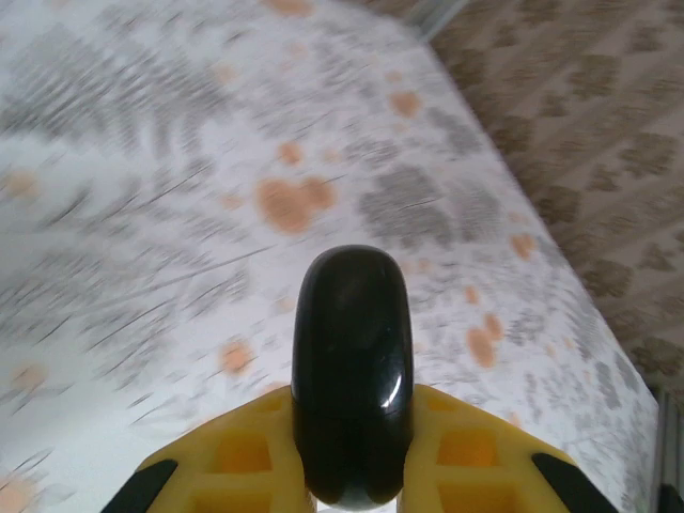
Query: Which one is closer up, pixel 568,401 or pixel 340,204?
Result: It looks like pixel 340,204 is nearer.
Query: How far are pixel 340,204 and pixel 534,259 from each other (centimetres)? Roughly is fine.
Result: Estimated: 34 cm.
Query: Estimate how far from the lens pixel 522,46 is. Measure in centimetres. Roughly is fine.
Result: 66 cm, roughly.
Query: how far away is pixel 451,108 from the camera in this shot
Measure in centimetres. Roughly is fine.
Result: About 63 cm.
